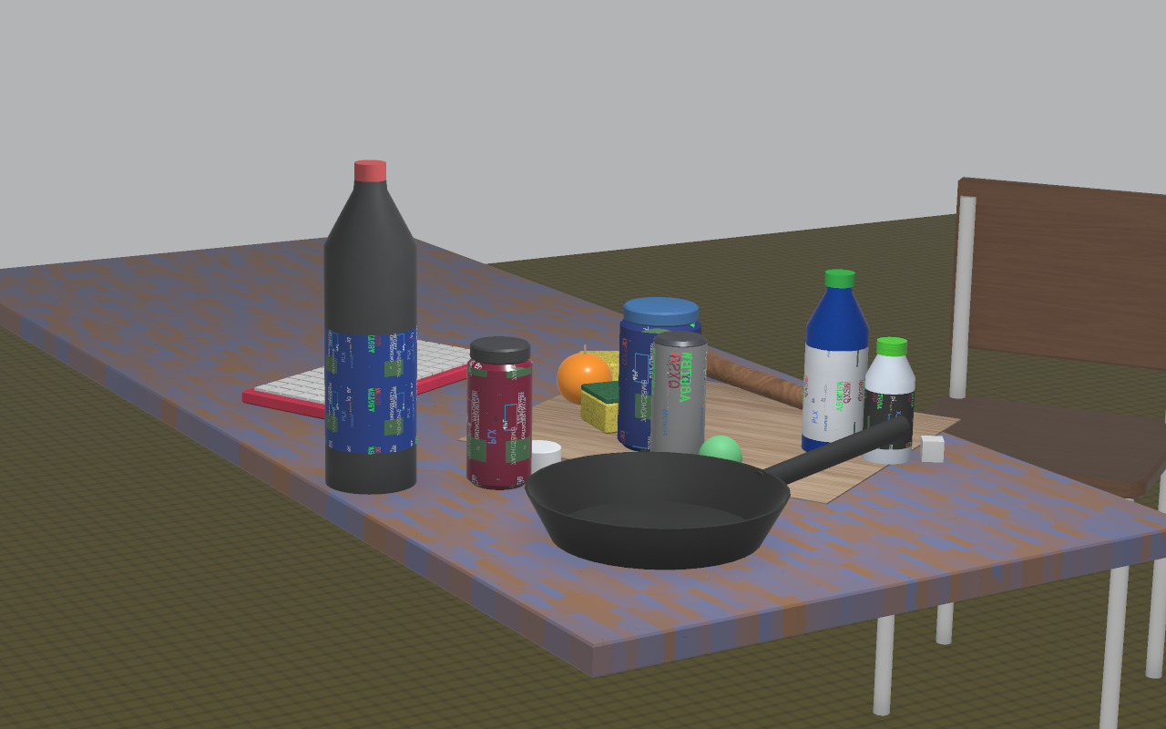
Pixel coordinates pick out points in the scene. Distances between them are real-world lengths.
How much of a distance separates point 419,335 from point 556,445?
586mm

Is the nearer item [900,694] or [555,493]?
[555,493]

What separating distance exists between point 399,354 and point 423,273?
3.302ft

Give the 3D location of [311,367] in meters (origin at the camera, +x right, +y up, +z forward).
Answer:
(-0.309, -0.004, 2.867)

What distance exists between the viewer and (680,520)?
2.32 m

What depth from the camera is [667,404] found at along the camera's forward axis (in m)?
2.46

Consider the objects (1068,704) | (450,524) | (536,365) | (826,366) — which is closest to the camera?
(450,524)

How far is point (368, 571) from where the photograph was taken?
193.10 inches

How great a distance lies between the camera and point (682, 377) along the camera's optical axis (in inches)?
96.33

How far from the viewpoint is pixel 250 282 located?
3299mm

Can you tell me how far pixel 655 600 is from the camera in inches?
83.42

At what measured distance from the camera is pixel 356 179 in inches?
92.84

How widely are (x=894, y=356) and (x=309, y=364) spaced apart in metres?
0.73

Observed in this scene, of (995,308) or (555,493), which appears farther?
(995,308)

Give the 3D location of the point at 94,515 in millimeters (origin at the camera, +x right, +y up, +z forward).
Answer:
(-1011, -312, 5223)

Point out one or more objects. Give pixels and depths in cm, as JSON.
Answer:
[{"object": "pan", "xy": [678, 501], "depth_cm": 237.5}, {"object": "bottle", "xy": [370, 342], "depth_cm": 236.0}]

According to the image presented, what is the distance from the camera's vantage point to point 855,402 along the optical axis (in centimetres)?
253.8

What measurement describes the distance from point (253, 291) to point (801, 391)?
2.831 feet
